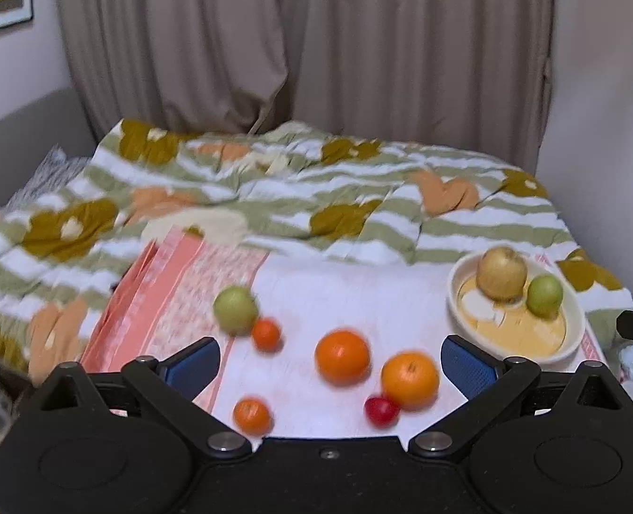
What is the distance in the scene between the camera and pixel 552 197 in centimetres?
116.9

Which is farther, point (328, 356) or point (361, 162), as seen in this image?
point (361, 162)

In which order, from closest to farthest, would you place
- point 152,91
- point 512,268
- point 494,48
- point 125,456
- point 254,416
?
point 125,456, point 254,416, point 512,268, point 494,48, point 152,91

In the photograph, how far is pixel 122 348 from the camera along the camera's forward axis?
0.385 metres

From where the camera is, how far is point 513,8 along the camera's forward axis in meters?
0.984

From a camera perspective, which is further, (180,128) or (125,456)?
(180,128)

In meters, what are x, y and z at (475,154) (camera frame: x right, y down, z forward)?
(0.649, -0.424, 1.295)

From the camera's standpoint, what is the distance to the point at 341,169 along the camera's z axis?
114.3cm

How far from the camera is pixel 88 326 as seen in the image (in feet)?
2.103

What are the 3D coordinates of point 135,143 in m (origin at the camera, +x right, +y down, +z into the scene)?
(-0.630, -0.390, 1.058)

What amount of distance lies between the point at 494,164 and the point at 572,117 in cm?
38.2

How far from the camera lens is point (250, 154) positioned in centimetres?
117.3

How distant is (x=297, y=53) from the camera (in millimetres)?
1251

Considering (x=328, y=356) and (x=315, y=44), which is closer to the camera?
(x=328, y=356)

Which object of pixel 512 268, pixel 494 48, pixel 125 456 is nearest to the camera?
pixel 125 456

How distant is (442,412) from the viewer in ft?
1.049

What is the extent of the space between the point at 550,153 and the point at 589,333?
1110 mm

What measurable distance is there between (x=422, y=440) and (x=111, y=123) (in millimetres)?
1825

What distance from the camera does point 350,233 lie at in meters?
0.835

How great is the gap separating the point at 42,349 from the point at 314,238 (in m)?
0.728

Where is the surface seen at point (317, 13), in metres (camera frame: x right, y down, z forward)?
(-0.004, -0.944, 1.127)

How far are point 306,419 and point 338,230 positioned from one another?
0.590m

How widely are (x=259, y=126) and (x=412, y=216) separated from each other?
848 mm
